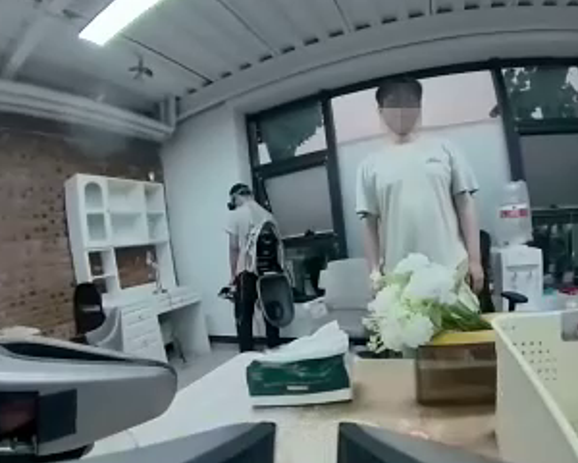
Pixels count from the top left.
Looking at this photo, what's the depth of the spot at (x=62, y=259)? ~229.3 cm.
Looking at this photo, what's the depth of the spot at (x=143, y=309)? ~232.9 cm.
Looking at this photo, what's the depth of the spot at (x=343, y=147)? ~293.7 cm.
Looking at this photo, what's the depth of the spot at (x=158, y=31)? ~215.8 cm.
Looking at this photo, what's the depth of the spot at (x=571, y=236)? ~202.0 cm.
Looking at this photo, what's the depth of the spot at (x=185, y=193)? ~333.4 cm.
